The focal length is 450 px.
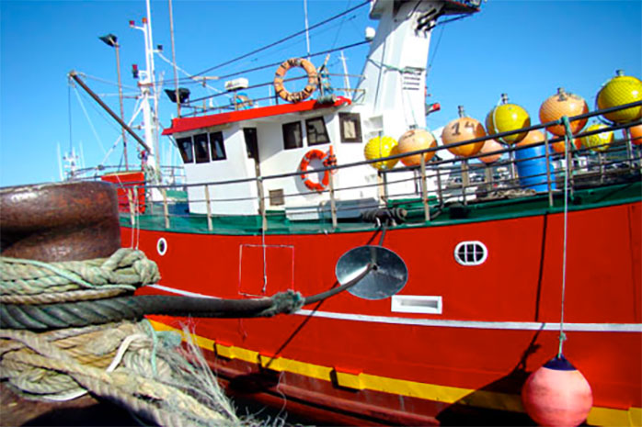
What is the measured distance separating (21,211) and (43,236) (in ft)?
0.31

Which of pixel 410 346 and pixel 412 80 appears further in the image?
pixel 412 80

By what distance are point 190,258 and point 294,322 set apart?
2.39 m

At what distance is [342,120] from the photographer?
28.3 feet

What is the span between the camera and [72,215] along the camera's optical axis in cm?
131

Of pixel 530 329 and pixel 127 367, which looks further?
pixel 530 329

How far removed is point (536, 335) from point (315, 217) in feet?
15.2

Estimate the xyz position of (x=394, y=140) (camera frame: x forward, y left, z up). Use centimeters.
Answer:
(723, -116, 115)

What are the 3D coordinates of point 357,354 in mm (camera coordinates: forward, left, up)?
(5492, -439, -1710)

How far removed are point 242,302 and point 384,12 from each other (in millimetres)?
9246

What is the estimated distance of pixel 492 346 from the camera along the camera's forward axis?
4.56 meters

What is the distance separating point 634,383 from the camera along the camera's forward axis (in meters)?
3.94

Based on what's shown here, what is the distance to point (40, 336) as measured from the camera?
4.15 feet

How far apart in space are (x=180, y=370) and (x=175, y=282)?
256 inches

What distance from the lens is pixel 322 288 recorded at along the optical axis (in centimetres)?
579

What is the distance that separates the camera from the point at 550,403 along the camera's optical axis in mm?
3666

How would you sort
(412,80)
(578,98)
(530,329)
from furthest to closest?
(412,80) → (578,98) → (530,329)

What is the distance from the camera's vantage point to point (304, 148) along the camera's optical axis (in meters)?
8.74

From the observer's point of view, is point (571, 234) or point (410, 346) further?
point (410, 346)

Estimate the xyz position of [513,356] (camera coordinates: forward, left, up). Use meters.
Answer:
(4.45, -1.88, -1.40)

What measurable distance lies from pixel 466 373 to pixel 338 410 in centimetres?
177

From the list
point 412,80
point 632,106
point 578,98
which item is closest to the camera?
point 632,106

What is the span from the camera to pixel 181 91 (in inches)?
489
